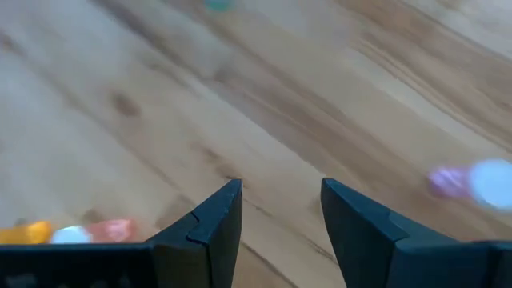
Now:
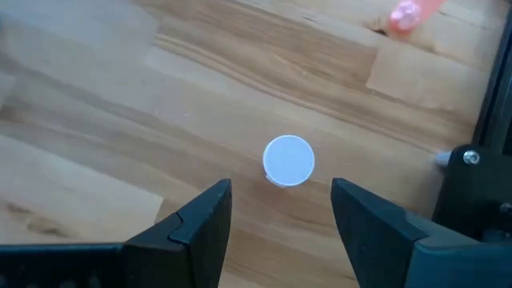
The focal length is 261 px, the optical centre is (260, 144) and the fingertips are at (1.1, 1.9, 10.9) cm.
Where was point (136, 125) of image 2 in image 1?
[323, 113]
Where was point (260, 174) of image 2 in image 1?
[421, 184]
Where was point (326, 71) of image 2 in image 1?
out of view
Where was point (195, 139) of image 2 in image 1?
[371, 139]
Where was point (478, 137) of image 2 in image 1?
out of view
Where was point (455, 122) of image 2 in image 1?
out of view
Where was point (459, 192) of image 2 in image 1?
out of view
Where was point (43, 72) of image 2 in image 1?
[254, 49]
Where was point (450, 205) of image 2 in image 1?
out of view
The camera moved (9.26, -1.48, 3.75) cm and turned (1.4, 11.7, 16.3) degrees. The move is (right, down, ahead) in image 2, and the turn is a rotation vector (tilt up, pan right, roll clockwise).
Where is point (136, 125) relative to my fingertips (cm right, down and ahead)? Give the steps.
Match in image 1: (323, 113)
Lens distortion: small
Without the rotation = (323, 113) rotated by (-1.4, -11.7, -16.3) degrees = (259, 111)
Parallax in x = 259 - 136 = 123 px
Pixels from centre = 259 - 260 = -1 px
Depth = (focal length × move right - pixels from centre × move ahead) / parallax = (261 × 9.26 - (-1) × 3.75) / 123 = (2416.86 - (-3.75)) / 123 = 2420.61 / 123 = 19.7 cm
Right of the camera ≈ -9.5 cm
Down from the camera ≈ -1.5 cm
Offset = (right, down, depth) - fingertips = (-9.5, -1.5, 19.7) - (1.1, 1.9, 10.9) = (-10.6, -3.4, 8.8) cm
Between the fingers? no
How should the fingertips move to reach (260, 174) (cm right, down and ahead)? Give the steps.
Match in image 1: (421, 184)
Lens distortion: small
Without the rotation = (421, 184) rotated by (-1.4, -11.7, -16.3) degrees = (361, 151)
Parallax in x = 361 - 260 = 101 px
Pixels from centre = 361 - 260 = 101 px
Depth = (focal length × move right - pixels from centre × move ahead) / parallax = (261 × 9.26 - 101 × 3.75) / 101 = (2416.86 - 378.75) / 101 = 2038.11 / 101 = 20.2 cm
Right of the camera = (x - centre x) × depth / focal length = (260 - 260) × 20.2 / 261 = 0.0 cm
Down from the camera = (y - centre y) × depth / focal length = (174 - 144) × 20.2 / 261 = 2.3 cm
Offset = (right, down, depth) - fingertips = (0.0, 2.3, 20.2) - (1.1, 1.9, 10.9) = (-1.1, 0.4, 9.3) cm
Between the fingers? no
